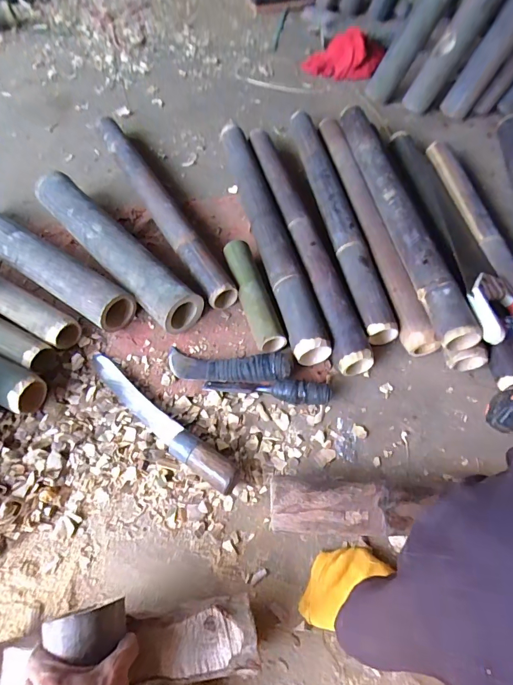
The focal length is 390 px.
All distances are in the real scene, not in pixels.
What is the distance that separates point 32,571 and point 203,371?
345 mm

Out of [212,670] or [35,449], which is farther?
[35,449]

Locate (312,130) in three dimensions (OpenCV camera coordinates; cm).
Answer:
(12.9, -49.2, 90.2)

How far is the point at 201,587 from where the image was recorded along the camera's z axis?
0.489m

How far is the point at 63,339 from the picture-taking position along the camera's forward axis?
64.1 centimetres

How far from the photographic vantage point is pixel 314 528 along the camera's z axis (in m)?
0.475

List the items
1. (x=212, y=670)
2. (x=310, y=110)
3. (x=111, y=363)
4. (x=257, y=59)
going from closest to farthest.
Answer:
(x=212, y=670), (x=111, y=363), (x=310, y=110), (x=257, y=59)

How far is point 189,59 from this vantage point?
1.326m

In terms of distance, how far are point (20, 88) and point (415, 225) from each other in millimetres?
1249

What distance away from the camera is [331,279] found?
0.663m

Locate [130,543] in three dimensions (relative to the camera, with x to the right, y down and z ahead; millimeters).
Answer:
(-168, 268, 519)

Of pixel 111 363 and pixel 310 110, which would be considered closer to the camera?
pixel 111 363

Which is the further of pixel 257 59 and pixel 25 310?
pixel 257 59

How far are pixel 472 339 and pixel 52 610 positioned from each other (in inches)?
25.94

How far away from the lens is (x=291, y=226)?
0.751 m

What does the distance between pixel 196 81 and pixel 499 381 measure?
48.55 inches

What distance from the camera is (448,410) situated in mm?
598

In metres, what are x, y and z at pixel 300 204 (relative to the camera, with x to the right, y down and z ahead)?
(0.086, -0.269, 0.758)

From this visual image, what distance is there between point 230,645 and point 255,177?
0.780 m

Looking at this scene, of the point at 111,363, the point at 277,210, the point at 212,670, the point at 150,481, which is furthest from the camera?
the point at 277,210

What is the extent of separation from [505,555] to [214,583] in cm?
45.2

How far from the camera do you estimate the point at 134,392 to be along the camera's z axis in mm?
610

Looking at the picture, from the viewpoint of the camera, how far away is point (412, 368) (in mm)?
637
